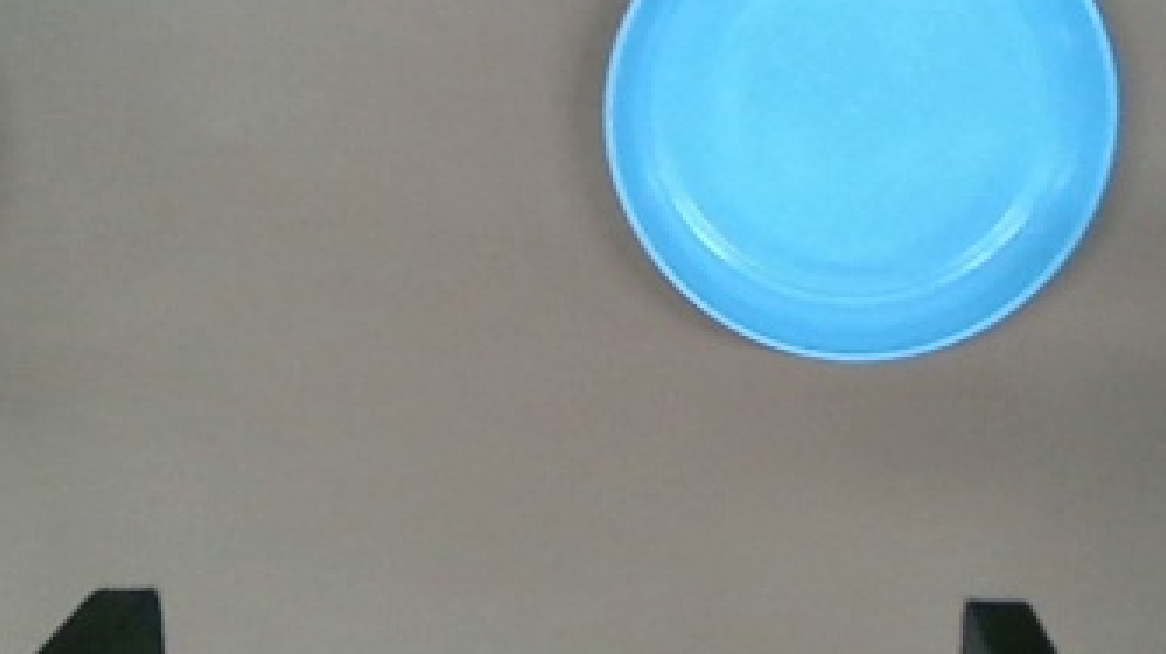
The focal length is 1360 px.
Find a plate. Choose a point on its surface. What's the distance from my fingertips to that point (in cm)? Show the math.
Where the fingertips would meet: pixel (574, 624), depth ~ 16.4 cm
Plate: pixel (859, 71), depth ~ 53.9 cm
Forward = object depth - fingertip depth = 53.9 - 16.4 = 37.5 cm
Right of the fingertips ~ 8.8 cm
Down from the fingertips ~ -8.3 cm
Distance = sqrt(forward**2 + right**2 + down**2) = sqrt(37.5**2 + 8.8**2 + (-8.3)**2) = 39.4 cm
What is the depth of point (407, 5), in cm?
55.5
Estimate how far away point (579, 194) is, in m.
0.564
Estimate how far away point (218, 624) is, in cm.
61.7
